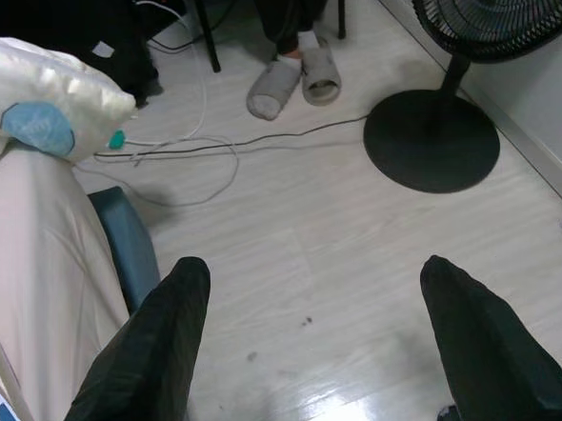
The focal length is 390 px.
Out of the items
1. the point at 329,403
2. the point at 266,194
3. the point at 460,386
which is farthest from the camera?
the point at 266,194

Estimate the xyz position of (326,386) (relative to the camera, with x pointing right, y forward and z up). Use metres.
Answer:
(0.083, 0.707, -0.325)

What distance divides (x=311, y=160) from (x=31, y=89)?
64.3cm

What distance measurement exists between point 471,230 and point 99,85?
2.544 ft

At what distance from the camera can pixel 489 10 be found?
0.630 m

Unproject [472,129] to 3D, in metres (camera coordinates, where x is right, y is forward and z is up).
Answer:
(0.484, 0.959, 0.205)

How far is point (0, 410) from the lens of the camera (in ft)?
0.961

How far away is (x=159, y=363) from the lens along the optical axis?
65mm

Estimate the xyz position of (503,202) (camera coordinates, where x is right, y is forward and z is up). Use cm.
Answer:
(51.4, 87.7, 1.9)

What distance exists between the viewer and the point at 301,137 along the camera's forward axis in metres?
1.015

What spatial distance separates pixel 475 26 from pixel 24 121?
69.4 cm

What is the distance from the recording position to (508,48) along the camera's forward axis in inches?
25.91

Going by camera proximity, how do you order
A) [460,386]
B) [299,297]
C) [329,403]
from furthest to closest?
1. [299,297]
2. [329,403]
3. [460,386]

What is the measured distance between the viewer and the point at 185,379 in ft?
0.259

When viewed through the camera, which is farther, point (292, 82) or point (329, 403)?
point (292, 82)

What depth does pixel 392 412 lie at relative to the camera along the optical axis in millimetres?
675

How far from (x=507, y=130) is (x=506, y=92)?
0.301ft

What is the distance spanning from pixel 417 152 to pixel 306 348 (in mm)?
536

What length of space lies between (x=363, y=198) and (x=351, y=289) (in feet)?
0.738

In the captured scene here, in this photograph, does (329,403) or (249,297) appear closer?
(329,403)

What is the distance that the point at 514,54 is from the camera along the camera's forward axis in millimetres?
661

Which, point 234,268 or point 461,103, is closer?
point 234,268

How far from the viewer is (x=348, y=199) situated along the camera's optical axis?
90.9 cm
